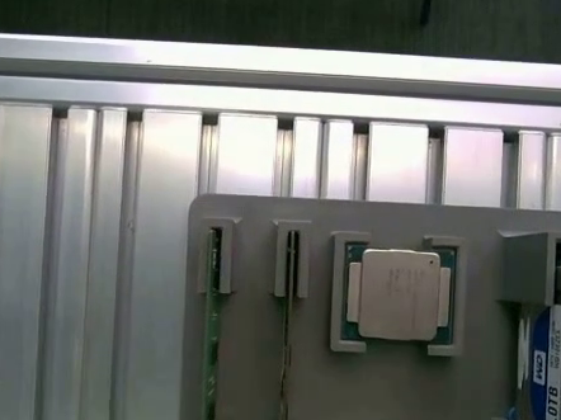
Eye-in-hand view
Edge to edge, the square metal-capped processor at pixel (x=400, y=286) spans 37 mm.
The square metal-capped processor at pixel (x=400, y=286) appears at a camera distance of 240 mm.
